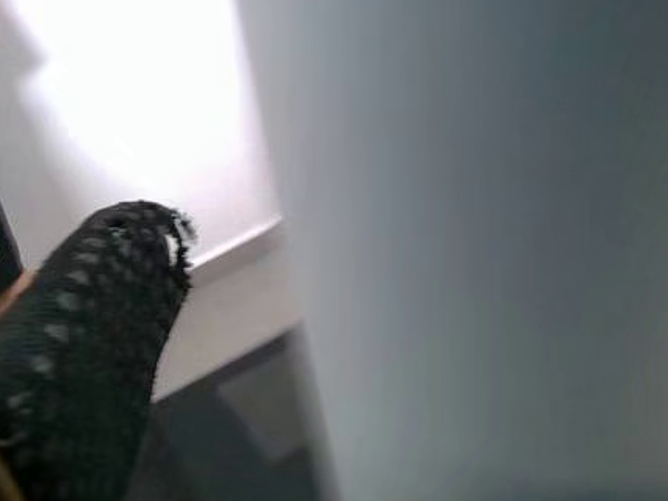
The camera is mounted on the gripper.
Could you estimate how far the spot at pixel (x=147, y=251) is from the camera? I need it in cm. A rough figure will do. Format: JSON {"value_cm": 8}
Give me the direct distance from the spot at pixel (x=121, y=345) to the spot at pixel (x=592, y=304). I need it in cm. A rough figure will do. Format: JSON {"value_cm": 5}
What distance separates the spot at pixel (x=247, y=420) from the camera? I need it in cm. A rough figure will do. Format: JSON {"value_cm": 31}
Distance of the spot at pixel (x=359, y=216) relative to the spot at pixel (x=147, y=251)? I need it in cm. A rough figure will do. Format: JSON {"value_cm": 3}
